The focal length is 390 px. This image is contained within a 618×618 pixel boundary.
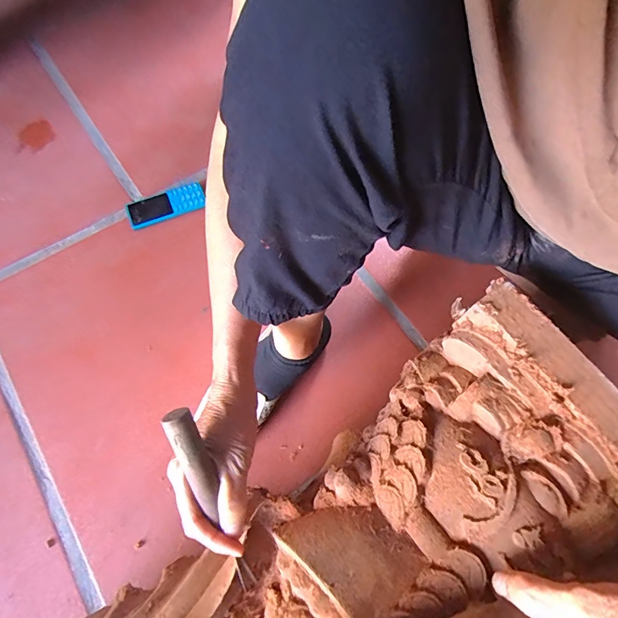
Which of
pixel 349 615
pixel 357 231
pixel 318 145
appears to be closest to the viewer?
pixel 318 145

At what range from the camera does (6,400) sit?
54.1 cm

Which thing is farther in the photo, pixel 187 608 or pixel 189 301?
pixel 189 301

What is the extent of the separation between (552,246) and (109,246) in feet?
1.999

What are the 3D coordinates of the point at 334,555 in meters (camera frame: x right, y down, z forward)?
(0.020, 0.194, 0.306)

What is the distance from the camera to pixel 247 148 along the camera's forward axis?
185mm

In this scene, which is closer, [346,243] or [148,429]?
[346,243]

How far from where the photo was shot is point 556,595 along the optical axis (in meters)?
0.239

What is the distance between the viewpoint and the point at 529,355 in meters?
0.336

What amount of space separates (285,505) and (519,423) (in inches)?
8.64

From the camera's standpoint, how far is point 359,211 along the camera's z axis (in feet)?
0.671

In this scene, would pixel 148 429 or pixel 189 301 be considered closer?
pixel 148 429

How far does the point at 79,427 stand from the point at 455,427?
1.549 ft

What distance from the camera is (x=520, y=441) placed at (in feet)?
1.055

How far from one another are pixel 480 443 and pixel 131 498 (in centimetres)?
42.0

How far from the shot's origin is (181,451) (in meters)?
0.288

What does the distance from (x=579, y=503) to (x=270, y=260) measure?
305mm

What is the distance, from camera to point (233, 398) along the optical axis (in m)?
0.332

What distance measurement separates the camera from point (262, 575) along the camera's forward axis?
339 mm

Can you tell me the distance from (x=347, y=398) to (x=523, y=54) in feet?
1.459

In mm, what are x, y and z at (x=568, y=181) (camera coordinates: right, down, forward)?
(150, -74, 225)

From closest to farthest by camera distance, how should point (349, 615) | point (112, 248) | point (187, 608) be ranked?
point (349, 615), point (187, 608), point (112, 248)

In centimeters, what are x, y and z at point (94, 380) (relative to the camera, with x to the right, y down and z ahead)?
(-29.6, 9.8, 53.6)
